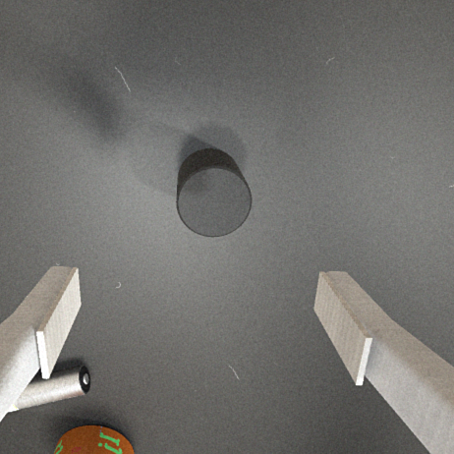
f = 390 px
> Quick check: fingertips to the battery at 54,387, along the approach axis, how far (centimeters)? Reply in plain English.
For the fingertips to be even with the battery at 54,387, the arm must advance 9.9 cm.
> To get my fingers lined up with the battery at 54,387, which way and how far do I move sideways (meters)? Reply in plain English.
With respect to the gripper tips, the lateral displacement of the battery at 54,387 is 0.098 m to the left.
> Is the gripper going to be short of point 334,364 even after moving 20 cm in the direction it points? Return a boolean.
False
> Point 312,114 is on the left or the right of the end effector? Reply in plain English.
Aligning the TCP with point 312,114 requires a shift to the right.
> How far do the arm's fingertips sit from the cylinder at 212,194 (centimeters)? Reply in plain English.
Right now, the cylinder at 212,194 is 7.1 cm from the gripper tips.
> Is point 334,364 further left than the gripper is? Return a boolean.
False
